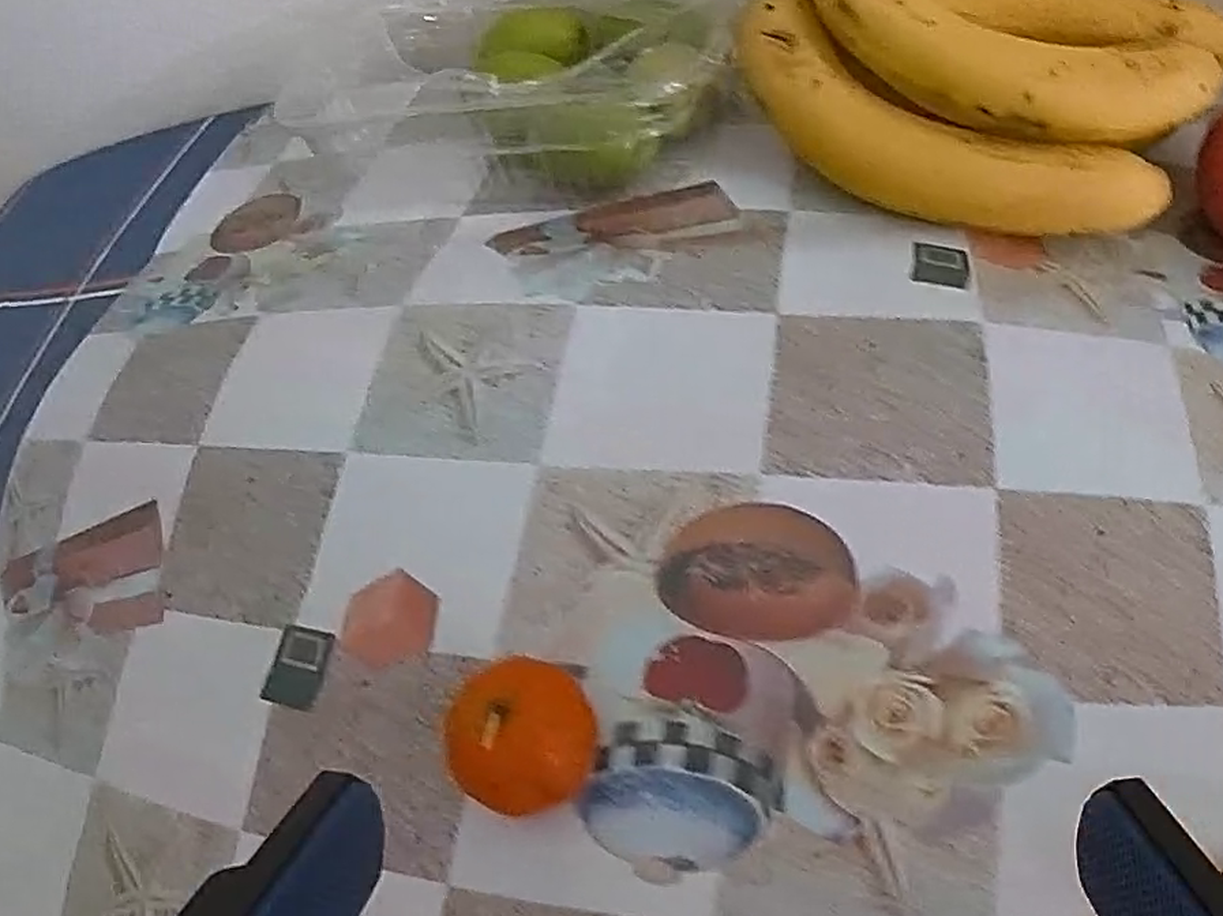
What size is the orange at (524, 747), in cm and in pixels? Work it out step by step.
Real size ≈ 3.5 cm
Opposite edges: (485, 668), (553, 805)
Size in the image = √((553 - 485)² + (805 - 668)²) = 153 px
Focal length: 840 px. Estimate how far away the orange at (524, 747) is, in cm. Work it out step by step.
Distance = focal length × real size / size in the image = 840 × 3.5 / 153 = 19.2 cm
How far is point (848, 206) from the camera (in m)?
0.30
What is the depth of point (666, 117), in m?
0.28
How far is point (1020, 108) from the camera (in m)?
0.25
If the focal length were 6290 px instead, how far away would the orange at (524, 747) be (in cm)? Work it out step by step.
Distance = focal length × real size / size in the image = 6290 × 3.5 / 153 = 143.9 cm
